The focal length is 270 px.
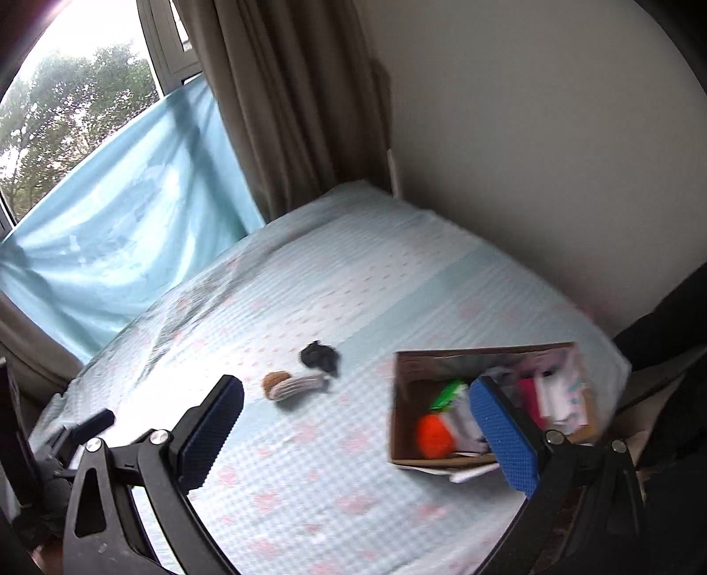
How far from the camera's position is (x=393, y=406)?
365 millimetres

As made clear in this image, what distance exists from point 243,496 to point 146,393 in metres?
0.433

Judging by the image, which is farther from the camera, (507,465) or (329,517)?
(329,517)

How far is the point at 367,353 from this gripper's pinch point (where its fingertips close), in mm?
420

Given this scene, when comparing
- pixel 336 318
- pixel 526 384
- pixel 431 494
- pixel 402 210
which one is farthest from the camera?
pixel 402 210

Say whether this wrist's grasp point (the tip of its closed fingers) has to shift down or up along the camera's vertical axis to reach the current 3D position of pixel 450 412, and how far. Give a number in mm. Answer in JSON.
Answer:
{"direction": "down", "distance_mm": 129}

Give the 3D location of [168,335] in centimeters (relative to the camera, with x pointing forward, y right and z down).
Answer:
(67.0, -55.2, 9.9)

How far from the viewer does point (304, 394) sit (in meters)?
0.515

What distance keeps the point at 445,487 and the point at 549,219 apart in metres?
0.680

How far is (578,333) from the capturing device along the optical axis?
44.8 cm

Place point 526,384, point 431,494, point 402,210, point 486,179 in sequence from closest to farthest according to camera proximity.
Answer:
point 431,494 → point 526,384 → point 486,179 → point 402,210

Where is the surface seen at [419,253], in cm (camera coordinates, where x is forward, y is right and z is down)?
(68.8, 17.1, -12.9)

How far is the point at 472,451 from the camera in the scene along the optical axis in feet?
1.088

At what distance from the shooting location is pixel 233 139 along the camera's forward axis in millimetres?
710

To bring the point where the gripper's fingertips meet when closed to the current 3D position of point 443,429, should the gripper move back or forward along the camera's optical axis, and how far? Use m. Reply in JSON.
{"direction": "forward", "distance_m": 0.227}

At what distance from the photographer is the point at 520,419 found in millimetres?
77

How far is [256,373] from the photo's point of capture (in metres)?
0.563

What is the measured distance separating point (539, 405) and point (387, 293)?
40.7cm

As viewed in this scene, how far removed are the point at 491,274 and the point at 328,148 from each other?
746mm

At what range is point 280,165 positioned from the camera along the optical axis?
0.814 m

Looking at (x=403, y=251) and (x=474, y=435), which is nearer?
(x=474, y=435)

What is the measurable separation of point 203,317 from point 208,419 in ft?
2.388

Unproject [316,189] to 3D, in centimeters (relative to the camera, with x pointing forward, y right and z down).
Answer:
(97.8, -14.5, -43.5)

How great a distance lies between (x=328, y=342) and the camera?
57.8 cm

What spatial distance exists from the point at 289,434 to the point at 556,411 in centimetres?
49.1

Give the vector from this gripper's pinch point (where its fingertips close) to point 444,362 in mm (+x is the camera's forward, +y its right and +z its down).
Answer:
(283, 145, 58)

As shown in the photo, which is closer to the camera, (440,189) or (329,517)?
(329,517)
